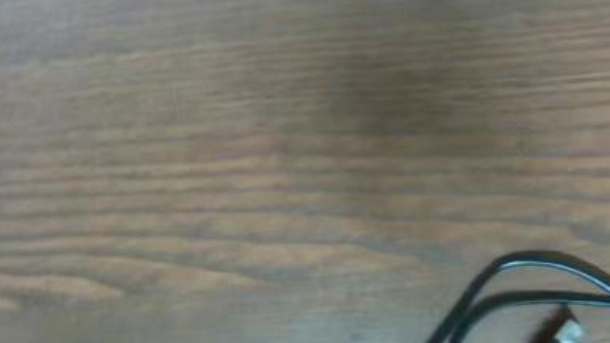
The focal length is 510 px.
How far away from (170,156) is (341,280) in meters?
0.12

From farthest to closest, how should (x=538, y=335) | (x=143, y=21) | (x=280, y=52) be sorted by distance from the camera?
(x=143, y=21) → (x=280, y=52) → (x=538, y=335)

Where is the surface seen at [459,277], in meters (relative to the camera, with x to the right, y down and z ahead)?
(0.080, 0.055, 0.253)

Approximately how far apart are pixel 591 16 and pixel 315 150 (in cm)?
17.0

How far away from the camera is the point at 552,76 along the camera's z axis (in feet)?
0.88

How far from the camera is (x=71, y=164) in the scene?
31.0 cm

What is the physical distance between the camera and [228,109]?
0.30 meters

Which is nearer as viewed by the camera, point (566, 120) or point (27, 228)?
point (566, 120)

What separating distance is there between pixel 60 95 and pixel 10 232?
8.3 centimetres

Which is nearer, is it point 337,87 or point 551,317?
point 551,317

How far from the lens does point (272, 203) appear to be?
28.2 centimetres

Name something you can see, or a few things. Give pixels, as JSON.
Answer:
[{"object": "cable", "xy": [604, 302]}]

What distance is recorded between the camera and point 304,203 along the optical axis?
10.95 inches

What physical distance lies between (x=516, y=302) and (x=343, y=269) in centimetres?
9.0

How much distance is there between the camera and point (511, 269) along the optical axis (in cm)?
24.9

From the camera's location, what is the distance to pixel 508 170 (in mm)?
260

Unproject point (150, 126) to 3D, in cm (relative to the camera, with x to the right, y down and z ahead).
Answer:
(-8.7, -2.5, 30.6)

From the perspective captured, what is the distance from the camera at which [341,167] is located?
27.9cm
